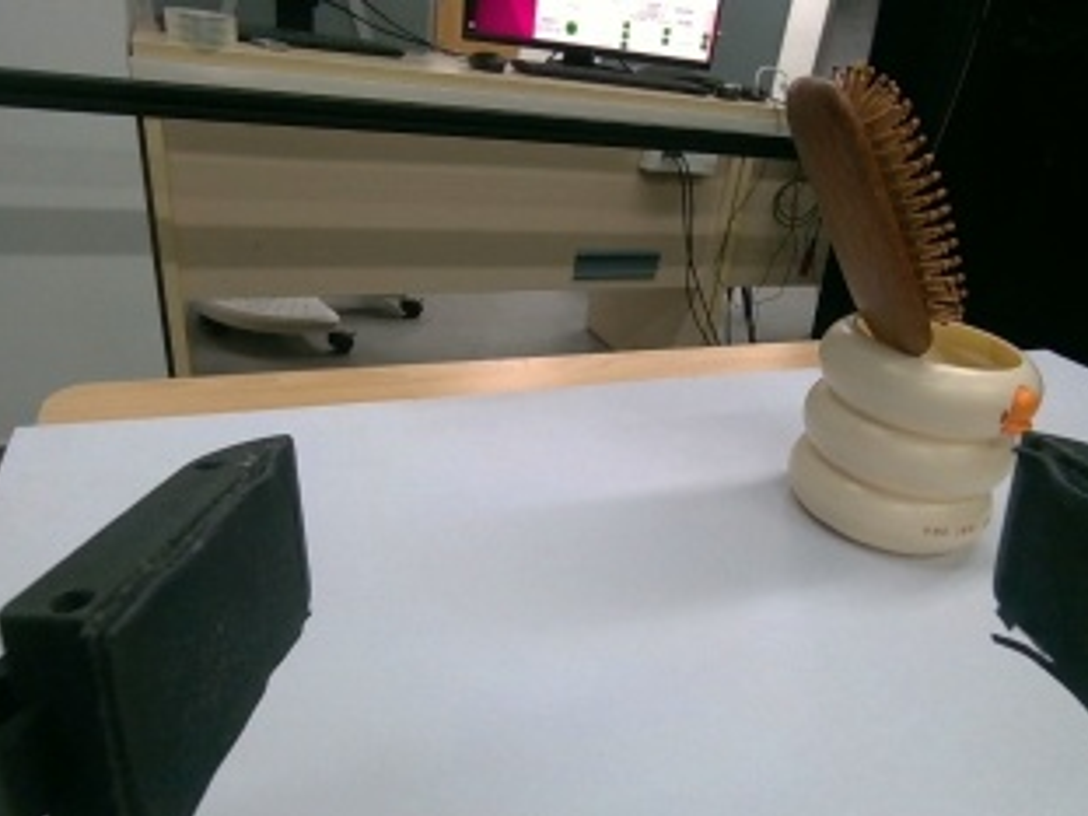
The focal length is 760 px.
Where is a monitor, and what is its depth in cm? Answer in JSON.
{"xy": [641, 40], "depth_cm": 177.9}
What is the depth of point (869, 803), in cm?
24.4
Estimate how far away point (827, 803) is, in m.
0.242
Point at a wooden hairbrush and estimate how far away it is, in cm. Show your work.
Pixel: (872, 176)
Edges: (836, 79), (933, 335)
Size in pixels = √((933 - 836)² + (335 - 79)²) = 274 px
Physical size ≈ 11.5 cm
Distance = focal length × physical size / size in pixels = 760 × 11.5 / 274 = 31.9 cm
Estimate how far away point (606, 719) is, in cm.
26.2
